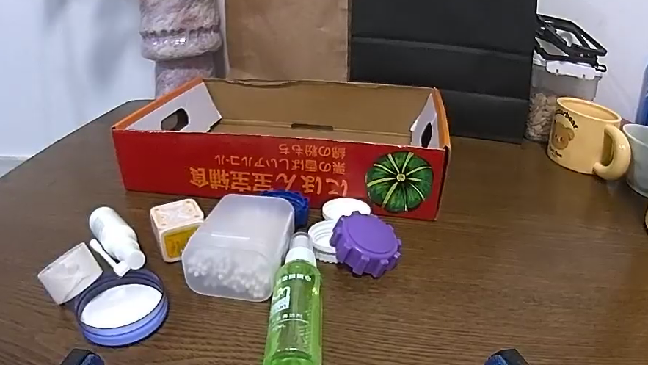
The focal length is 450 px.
**Question:** Which is longer in reality, the frosted plastic container at (x=235, y=252) or the purple lid at (x=365, y=241)?
**Answer:** frosted plastic container

**Question:** In the wrist camera image, does the purple lid at (x=365, y=241) need to be moved right or left to be at the red cardboard box at (x=214, y=136)?
**Answer:** left

**Question:** The purple lid at (x=365, y=241) is the destination. Which way should the frosted plastic container at (x=235, y=252) be pushed: left or right?
**Answer:** right

